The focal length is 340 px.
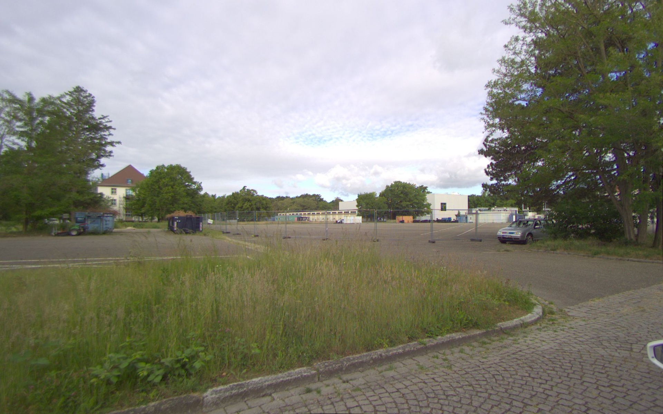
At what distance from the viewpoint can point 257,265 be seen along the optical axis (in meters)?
7.06

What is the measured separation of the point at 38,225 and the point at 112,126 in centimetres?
6320

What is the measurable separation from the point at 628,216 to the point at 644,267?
6318 millimetres

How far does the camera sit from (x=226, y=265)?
23.9ft

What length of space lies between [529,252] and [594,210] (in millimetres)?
4591

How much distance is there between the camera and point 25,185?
78.6 ft

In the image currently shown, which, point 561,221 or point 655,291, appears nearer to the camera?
point 655,291

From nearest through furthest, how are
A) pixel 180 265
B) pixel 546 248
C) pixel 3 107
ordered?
pixel 180 265
pixel 546 248
pixel 3 107

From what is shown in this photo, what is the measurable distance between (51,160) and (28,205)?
4.01 metres

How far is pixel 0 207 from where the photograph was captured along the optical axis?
24.0 m

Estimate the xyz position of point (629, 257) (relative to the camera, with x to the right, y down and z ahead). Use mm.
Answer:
(11092, 1752, 12773)

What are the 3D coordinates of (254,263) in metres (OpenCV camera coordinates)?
(-1.64, 1.07, 7.02)

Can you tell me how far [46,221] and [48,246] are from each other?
15.3m

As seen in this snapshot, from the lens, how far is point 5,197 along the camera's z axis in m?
26.4

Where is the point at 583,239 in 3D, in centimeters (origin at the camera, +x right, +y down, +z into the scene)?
(1170, 135, 1593)

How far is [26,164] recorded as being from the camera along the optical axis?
2430 centimetres

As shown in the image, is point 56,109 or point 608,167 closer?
point 608,167

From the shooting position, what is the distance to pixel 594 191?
1810 centimetres

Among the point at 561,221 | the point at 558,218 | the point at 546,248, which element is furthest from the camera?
the point at 561,221

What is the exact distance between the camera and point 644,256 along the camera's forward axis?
12.5m

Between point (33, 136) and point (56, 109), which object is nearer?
point (33, 136)

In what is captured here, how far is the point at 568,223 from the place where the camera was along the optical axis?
57.7ft

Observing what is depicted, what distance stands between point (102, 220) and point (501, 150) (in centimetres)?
3124
